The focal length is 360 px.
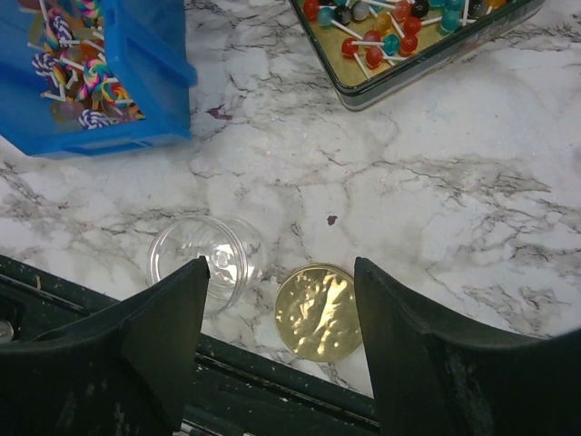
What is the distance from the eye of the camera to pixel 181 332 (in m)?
0.114

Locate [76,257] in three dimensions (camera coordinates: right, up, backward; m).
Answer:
(-0.232, -0.040, -0.378)

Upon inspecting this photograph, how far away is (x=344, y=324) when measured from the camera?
0.299 meters

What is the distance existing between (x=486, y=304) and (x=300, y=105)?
0.228 metres

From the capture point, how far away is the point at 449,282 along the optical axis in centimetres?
29.0

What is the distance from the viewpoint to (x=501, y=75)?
0.279m

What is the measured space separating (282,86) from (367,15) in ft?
0.300

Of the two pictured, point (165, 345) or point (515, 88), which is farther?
point (515, 88)

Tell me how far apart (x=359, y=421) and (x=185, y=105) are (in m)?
0.325

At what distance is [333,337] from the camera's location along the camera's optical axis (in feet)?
0.989

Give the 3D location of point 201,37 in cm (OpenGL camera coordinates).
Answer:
(-8.9, 17.6, -34.0)

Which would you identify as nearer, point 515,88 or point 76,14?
point 515,88

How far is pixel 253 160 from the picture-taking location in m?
0.329

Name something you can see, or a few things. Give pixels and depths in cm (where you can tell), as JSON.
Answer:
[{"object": "round gold lid", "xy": [318, 313], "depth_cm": 30.5}, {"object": "clear jar", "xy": [222, 259]}]

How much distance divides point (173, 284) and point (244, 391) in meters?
0.265

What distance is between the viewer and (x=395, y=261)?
300 millimetres

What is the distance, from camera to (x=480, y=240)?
284mm
